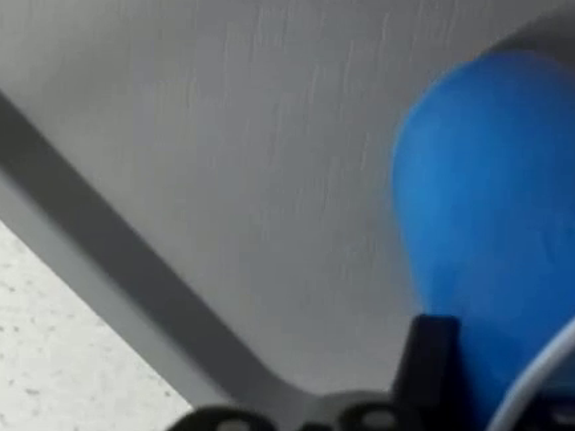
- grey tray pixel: (x=182, y=59)
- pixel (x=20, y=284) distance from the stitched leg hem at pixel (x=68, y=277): not in the image
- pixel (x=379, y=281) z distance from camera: 28.3 cm
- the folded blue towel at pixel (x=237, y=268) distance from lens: not in this picture
